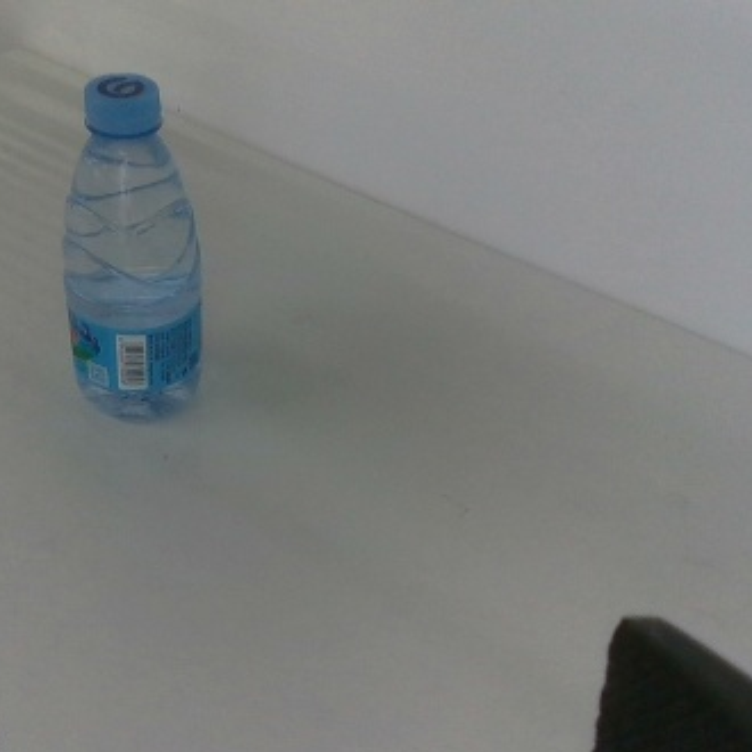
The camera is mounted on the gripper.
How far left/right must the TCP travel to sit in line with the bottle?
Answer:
0.059 metres left
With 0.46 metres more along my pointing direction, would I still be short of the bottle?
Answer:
no
